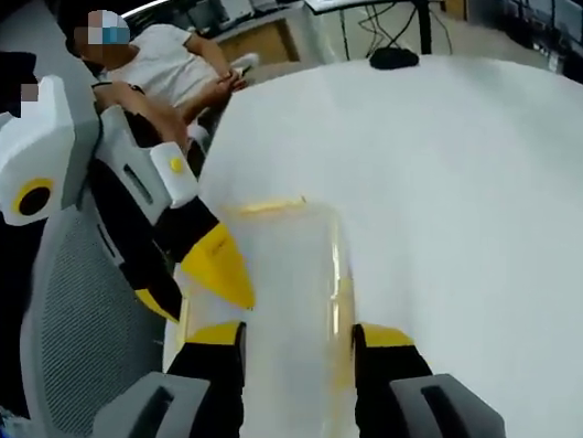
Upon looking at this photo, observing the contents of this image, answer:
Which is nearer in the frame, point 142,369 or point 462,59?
point 142,369

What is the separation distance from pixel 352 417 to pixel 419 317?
98mm

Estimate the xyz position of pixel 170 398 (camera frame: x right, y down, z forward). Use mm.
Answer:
(-35, 51, 45)

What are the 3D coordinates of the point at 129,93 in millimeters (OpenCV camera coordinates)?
(-103, -80, 106)

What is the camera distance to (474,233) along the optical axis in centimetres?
16.8

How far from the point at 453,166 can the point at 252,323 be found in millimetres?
264

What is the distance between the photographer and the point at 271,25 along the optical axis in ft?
4.492

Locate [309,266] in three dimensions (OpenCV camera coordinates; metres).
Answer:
(0.016, 0.043, 0.208)

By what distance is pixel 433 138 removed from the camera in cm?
23.5

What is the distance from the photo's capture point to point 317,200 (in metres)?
0.242

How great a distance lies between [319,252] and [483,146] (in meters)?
0.242

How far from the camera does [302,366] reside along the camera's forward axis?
166 millimetres

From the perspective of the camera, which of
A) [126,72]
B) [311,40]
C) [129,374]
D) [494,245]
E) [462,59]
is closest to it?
[494,245]

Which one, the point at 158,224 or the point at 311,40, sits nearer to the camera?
the point at 158,224

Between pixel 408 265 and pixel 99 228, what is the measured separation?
0.242m

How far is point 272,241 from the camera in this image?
0.770 ft

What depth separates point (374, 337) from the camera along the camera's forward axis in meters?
0.091

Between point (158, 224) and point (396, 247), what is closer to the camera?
point (158, 224)

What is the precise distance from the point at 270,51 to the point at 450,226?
195.5 centimetres

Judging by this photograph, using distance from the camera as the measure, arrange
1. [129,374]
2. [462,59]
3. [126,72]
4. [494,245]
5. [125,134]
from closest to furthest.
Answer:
[125,134], [494,245], [129,374], [462,59], [126,72]

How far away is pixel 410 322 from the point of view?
155mm

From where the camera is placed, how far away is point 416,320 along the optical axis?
154mm

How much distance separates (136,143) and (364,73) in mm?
408
